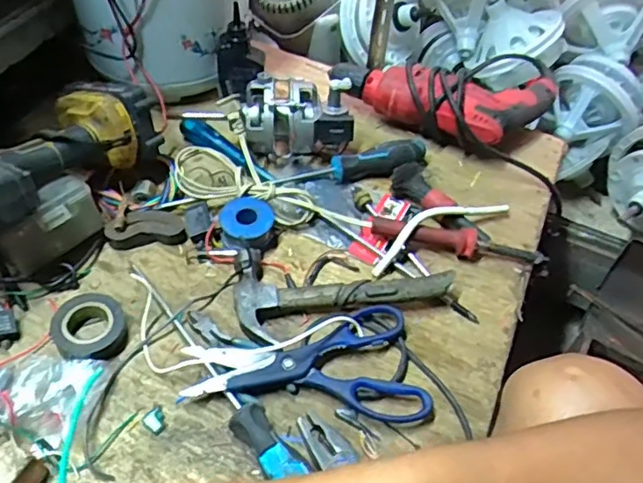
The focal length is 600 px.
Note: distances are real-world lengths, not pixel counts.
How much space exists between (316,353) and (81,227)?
0.26m

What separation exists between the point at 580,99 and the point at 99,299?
687mm

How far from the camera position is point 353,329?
53.5cm

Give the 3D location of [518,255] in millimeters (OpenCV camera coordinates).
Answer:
(200, 14, 604)

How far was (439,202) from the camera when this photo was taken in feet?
2.07

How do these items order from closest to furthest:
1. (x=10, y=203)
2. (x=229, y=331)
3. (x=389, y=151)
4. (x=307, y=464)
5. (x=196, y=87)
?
(x=307, y=464)
(x=10, y=203)
(x=229, y=331)
(x=389, y=151)
(x=196, y=87)

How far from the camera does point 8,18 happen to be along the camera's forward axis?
2.224 ft

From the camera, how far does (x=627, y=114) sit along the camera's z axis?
0.80m

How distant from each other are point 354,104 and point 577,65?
32.8cm

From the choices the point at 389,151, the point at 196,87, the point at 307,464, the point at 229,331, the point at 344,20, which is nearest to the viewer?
the point at 307,464

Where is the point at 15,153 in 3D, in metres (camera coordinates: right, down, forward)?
(-0.277, -0.080, 0.539)

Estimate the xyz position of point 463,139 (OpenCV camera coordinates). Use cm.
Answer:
(16.3, -11.7, 68.4)

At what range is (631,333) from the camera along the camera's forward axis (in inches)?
31.52

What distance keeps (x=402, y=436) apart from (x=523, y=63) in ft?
1.75

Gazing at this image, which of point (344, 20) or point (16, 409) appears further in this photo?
point (344, 20)

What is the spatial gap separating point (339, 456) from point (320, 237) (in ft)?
0.77

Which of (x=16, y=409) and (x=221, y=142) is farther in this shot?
(x=221, y=142)

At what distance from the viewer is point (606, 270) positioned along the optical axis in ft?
2.76

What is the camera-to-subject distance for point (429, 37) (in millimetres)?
935

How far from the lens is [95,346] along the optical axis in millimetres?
502

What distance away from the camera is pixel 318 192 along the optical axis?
64.7 cm

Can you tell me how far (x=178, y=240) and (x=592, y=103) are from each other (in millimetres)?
615

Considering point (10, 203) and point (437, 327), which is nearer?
point (10, 203)
